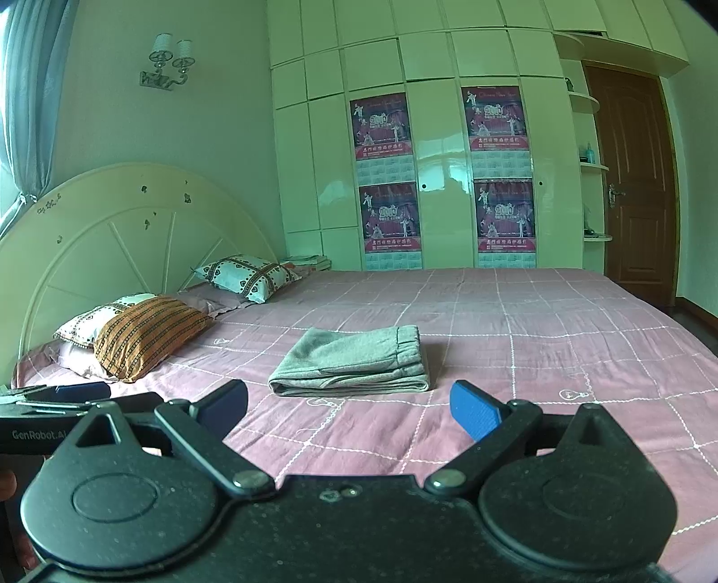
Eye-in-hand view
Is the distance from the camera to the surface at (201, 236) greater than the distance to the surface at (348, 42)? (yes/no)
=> No.
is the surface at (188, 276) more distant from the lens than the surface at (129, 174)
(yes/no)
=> Yes.
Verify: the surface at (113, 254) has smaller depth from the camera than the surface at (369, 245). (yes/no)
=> Yes.
